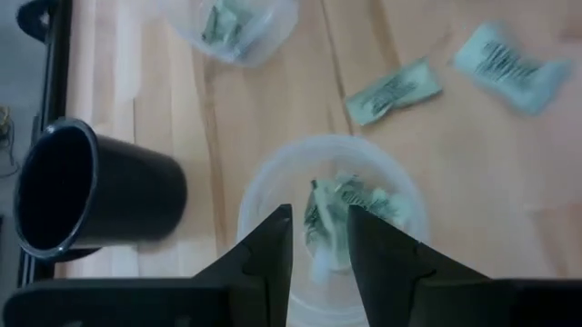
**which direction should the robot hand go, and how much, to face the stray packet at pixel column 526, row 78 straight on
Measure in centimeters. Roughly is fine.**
13 centimetres right / 5 centimetres up

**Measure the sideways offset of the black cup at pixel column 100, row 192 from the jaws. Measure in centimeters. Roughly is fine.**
14 centimetres left

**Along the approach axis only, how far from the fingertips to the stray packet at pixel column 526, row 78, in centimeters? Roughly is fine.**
8 centimetres

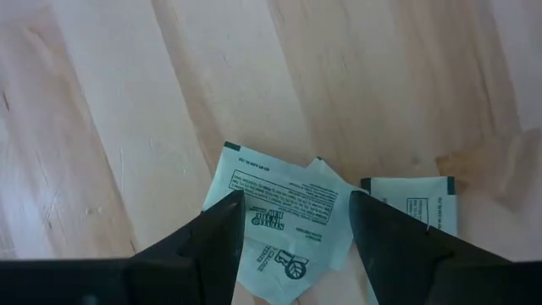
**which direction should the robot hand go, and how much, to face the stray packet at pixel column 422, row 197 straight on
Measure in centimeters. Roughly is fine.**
5 centimetres right / 0 centimetres up

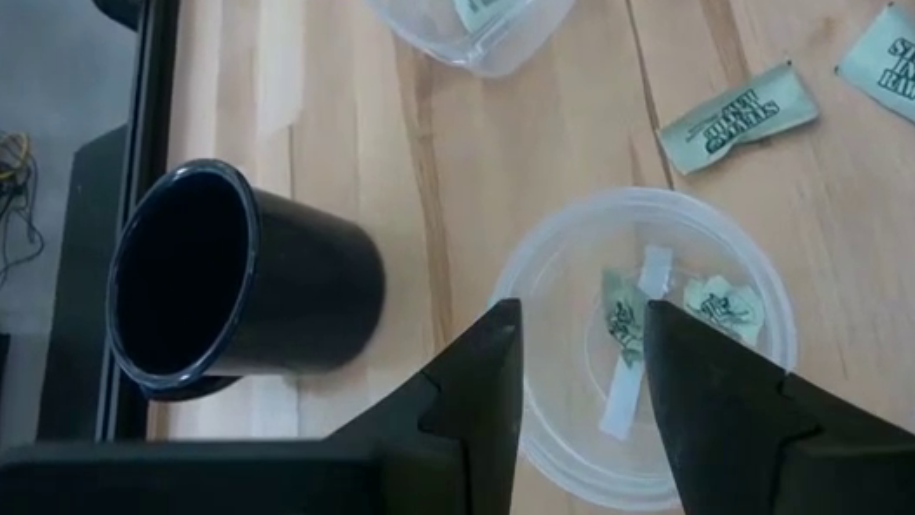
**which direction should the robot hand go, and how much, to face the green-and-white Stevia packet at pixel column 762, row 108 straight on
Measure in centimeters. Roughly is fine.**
9 centimetres right / 2 centimetres up

